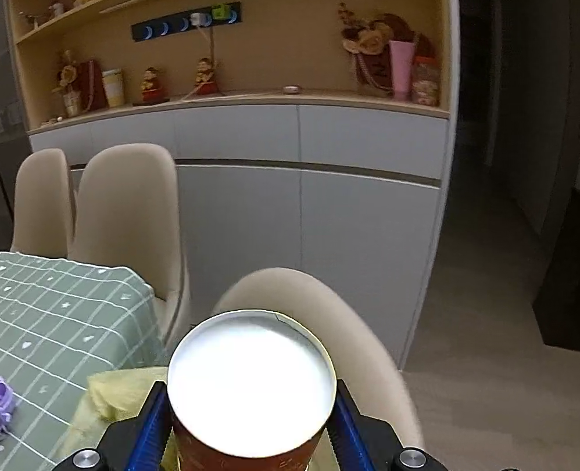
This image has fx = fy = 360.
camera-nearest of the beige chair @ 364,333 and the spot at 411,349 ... beige chair @ 364,333
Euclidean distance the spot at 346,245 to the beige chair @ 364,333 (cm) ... 86
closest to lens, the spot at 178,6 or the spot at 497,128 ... spot at 178,6
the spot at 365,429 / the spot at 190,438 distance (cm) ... 5
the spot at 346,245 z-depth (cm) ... 113
